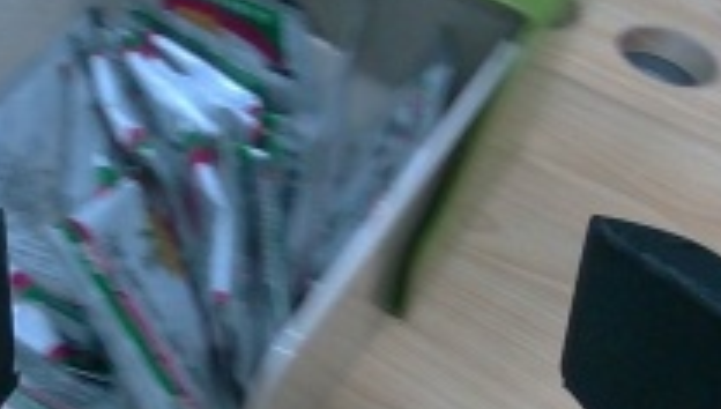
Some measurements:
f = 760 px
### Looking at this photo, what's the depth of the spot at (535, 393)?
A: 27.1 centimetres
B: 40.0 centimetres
A

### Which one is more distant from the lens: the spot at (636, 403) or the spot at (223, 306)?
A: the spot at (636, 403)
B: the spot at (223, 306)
B

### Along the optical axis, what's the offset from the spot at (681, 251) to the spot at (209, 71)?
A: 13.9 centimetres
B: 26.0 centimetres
A

